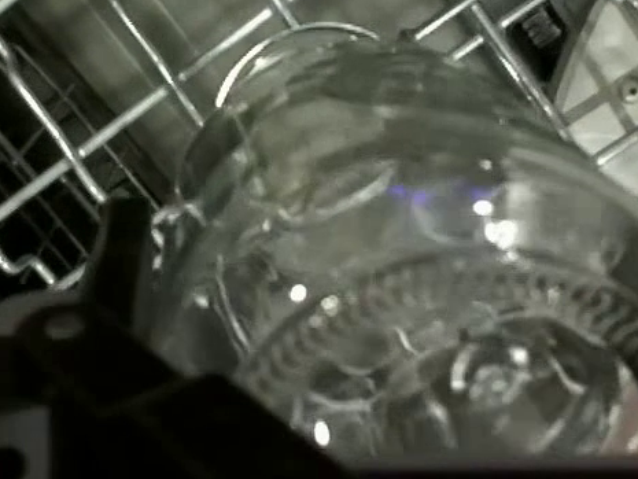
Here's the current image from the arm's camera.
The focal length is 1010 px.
<question>Hey, which is nearer the camera, the spot at pixel (117, 404) or the spot at pixel (578, 15)? Tell me briefly.</question>
<answer>The spot at pixel (117, 404) is nearer the lens.</answer>
<question>Hey, which is nearer the camera, the spot at pixel (620, 56) or the spot at pixel (265, 379)? Tell me briefly.</question>
<answer>The spot at pixel (265, 379) is nearer the lens.</answer>
<question>Hey, which is nearer the camera, the spot at pixel (597, 240) or the spot at pixel (539, 50)? Tell me briefly.</question>
<answer>The spot at pixel (597, 240) is nearer the lens.</answer>
<question>Say how far the spot at pixel (265, 379) is from the spot at pixel (597, 240). Tell me briefly.</question>
<answer>Looks like 4.9 cm.</answer>
<question>How far off is the spot at pixel (51, 339) from whoever took this picture? Tell me briefly.</question>
<answer>Roughly 11.4 cm from the viewpoint.</answer>
<question>Estimate the real-world distance between the spot at pixel (539, 50) and the spot at pixel (620, 56). Tell me briefly.</question>
<answer>About 2.7 cm, straight-line.</answer>
